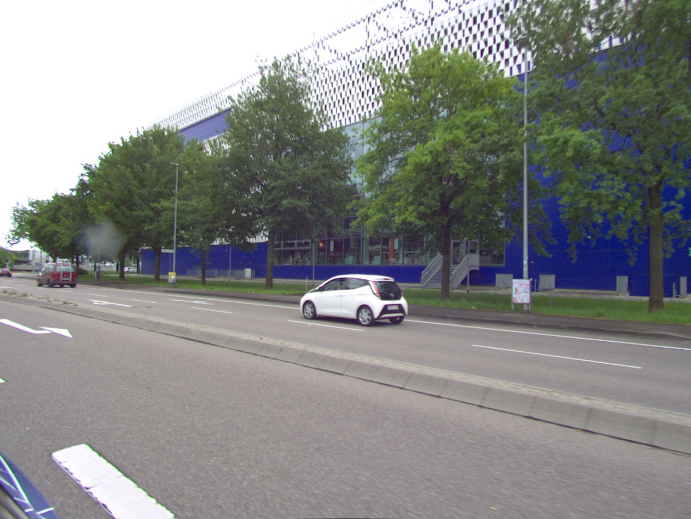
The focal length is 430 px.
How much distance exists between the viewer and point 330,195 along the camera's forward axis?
1342 inches

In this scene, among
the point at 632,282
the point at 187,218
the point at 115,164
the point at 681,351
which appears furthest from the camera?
the point at 115,164

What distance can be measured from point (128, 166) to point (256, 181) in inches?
763

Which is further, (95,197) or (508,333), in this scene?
(95,197)

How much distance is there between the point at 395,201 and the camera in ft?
68.0

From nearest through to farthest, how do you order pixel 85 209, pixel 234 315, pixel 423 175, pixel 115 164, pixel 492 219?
pixel 234 315, pixel 423 175, pixel 492 219, pixel 115 164, pixel 85 209

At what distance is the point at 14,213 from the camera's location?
7051 centimetres

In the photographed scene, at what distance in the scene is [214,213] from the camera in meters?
35.5

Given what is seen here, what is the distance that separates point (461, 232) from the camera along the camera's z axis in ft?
91.7

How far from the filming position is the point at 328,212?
30459 millimetres

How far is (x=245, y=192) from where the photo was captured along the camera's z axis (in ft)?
117

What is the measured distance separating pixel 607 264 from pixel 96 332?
31.4m

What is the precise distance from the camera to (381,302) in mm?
11670

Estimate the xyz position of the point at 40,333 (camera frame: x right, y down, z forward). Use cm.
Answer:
(-679, 159, 972)

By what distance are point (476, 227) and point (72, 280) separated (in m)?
30.9

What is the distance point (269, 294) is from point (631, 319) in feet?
63.4

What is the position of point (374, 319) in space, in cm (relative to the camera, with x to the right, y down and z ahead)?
(81, 160, 1180)

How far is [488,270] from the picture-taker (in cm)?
3599

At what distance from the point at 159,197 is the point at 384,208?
94.5 ft

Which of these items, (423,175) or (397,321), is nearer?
(397,321)

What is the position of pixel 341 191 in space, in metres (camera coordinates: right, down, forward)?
(-0.27, -4.67, 30.36)

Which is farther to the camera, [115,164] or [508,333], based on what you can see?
[115,164]

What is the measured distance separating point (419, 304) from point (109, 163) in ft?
142
